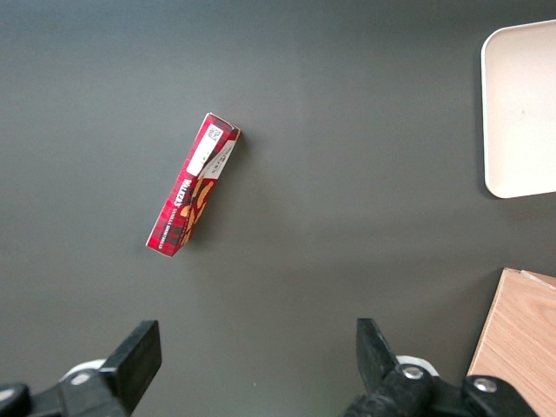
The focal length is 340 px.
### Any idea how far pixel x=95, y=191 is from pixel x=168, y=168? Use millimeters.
roughly 132 millimeters

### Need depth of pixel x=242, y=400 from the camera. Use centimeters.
roughly 63.0 centimeters

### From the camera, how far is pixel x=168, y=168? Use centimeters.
roughly 55.6 centimeters

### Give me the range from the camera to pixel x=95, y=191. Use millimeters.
roughly 563 millimeters

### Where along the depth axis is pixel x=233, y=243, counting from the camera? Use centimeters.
roughly 58.2 centimeters

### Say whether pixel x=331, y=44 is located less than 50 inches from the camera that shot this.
yes

